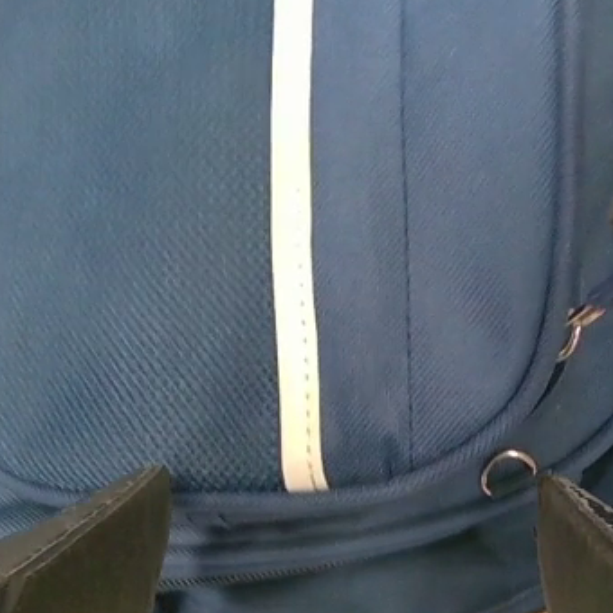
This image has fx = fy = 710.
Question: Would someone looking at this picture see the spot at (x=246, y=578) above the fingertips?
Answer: No.

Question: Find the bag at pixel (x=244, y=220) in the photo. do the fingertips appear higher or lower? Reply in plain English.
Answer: In the photo, the fingertips appear lower than the bag at pixel (x=244, y=220).

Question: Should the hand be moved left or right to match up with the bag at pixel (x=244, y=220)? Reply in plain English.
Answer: The bag at pixel (x=244, y=220) lies to the gripper's left.

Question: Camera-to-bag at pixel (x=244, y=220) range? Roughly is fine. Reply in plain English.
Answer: The bag at pixel (x=244, y=220) appears at a camera distance of 0.17 m.

